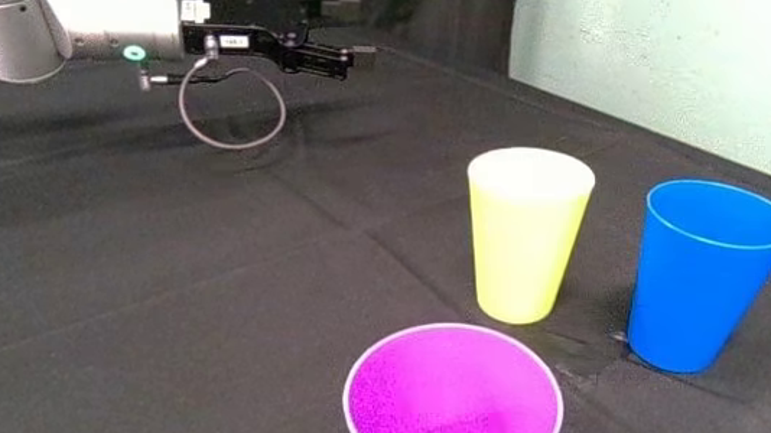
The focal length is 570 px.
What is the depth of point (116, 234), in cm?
39.3
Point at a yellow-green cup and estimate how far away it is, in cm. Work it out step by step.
Position in the image: (523, 277)
Endpoints: (531, 147), (531, 322)
Apparent span = 322 - 147 = 175 px
True span ~ 9.7 cm
Distance from the camera = focal length * true span / apparent span = 570 * 9.7 / 175 = 31.6 cm
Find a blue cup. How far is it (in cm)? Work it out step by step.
Position in the image: (699, 309)
Endpoints: (699, 369), (725, 185)
Apparent span = sqrt((725 - 699)**2 + (369 - 185)**2) = 186 px
True span ~ 9.3 cm
Distance from the camera = focal length * true span / apparent span = 570 * 9.3 / 186 = 28.5 cm
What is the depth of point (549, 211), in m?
0.27
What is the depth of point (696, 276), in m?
0.25
